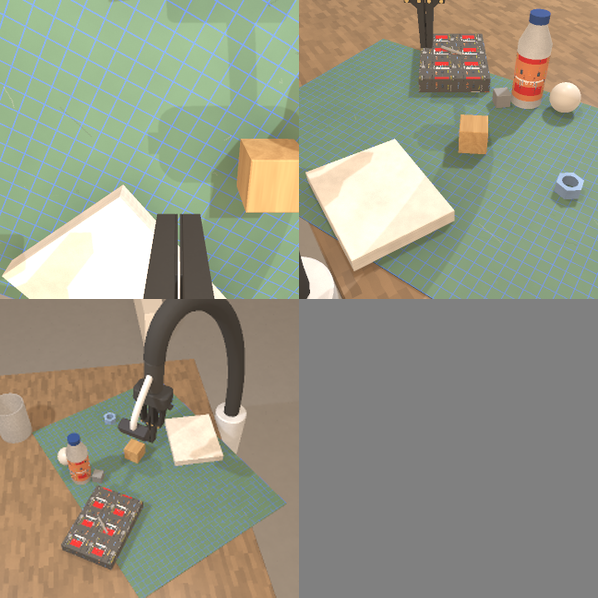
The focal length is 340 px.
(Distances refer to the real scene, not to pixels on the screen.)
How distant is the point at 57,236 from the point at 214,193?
13.3 centimetres

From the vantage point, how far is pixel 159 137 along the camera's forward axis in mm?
259

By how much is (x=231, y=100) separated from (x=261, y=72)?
0.03 m

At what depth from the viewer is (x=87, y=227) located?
270mm

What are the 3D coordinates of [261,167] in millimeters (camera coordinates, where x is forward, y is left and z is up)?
(218, -75, -12)

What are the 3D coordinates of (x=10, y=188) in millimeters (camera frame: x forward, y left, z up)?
(285, 114, -32)

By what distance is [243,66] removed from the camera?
23.4 cm

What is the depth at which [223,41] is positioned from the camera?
22.8 cm

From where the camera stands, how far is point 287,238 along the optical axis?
0.29 metres

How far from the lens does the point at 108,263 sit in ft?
0.93

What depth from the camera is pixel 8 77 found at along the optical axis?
249 mm

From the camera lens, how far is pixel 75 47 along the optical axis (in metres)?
0.24

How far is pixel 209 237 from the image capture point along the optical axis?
0.29 meters

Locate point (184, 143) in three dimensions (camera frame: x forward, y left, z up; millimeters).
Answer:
(259, -28, 5)
